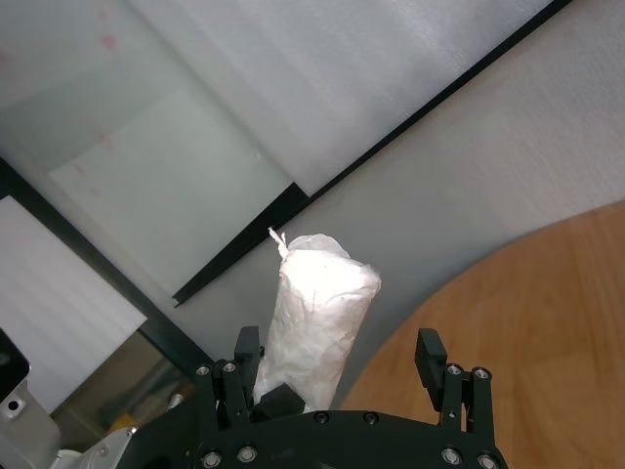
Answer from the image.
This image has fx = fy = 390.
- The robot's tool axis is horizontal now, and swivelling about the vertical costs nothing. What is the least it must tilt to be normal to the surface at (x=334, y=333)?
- 21°
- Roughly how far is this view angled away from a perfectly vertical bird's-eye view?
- 81°
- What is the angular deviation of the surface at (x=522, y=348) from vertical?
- 90°
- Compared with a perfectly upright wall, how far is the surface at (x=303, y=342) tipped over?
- 3°
